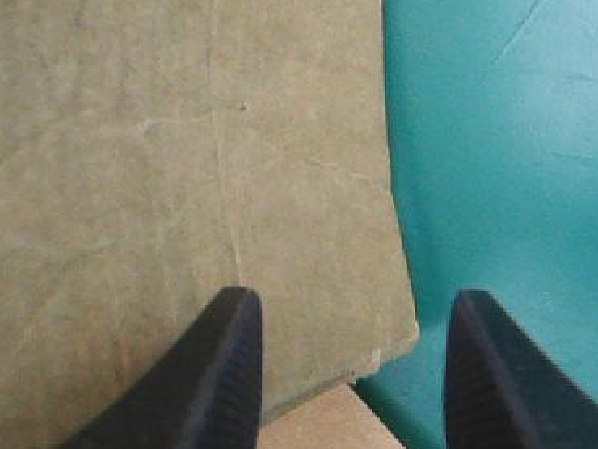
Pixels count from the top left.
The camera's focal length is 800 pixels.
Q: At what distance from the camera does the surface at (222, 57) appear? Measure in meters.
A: I'd estimate 0.157m.
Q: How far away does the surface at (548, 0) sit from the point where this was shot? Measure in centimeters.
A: Maybe 21.0cm.
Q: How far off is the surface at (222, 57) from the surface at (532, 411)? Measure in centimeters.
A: Looks like 9.7cm.
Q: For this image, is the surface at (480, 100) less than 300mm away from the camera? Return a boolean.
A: true
